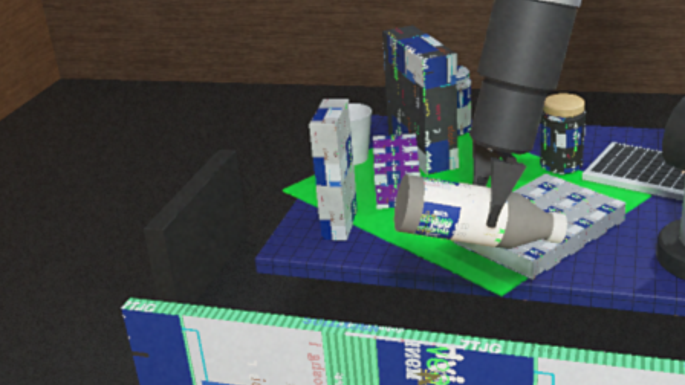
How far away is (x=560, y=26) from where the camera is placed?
80.8 cm

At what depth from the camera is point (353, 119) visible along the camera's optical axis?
1.625 m

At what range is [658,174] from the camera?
1.440 meters

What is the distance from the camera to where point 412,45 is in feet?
4.957

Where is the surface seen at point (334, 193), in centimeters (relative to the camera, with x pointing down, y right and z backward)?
(0.1, -1.2, -133.7)

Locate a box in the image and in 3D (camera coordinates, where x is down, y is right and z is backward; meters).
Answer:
[334,168], at (-0.034, -0.012, -1.318)

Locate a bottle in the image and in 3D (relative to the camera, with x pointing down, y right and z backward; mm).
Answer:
(470,214), at (21, 120, -857)

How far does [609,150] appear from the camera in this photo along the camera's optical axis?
1530 mm

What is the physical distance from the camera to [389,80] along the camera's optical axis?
1611 millimetres

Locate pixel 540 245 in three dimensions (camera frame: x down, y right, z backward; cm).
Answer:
(7.3, 27.4, -126.0)

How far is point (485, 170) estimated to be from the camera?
0.907 meters

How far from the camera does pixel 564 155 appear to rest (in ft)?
4.854

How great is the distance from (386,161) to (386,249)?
0.159 meters
